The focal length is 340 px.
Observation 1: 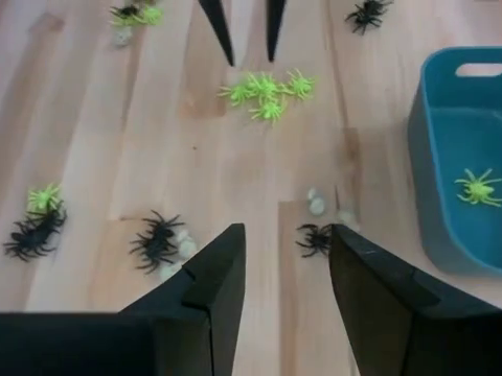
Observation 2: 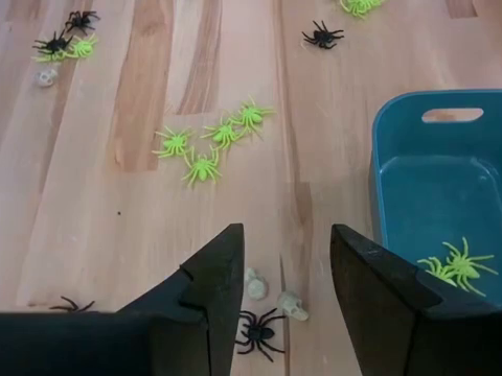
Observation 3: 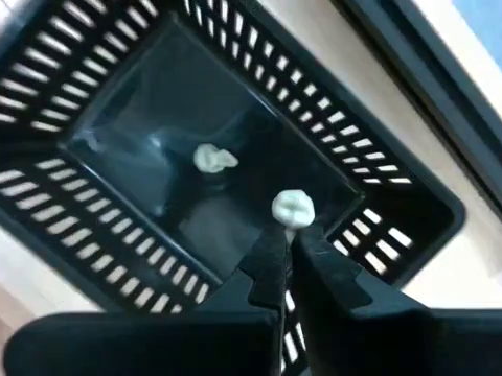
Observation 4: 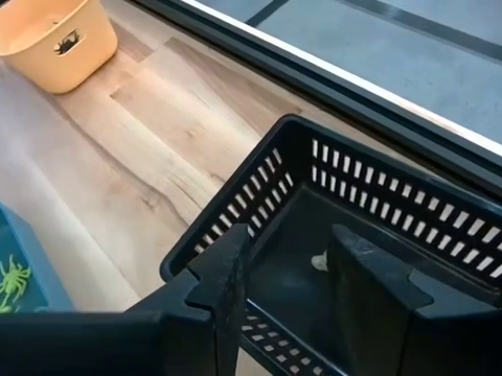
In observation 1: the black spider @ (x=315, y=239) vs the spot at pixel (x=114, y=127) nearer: black spider @ (x=315, y=239)
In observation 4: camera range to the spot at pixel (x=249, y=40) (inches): 11.4
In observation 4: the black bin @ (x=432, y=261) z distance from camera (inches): 7.3
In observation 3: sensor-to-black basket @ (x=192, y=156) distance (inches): 6.5
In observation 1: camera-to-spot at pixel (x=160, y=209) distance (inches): 10.3
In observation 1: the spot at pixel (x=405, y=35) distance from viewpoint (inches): 12.3
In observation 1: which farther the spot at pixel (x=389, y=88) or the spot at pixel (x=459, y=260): spot at pixel (x=389, y=88)
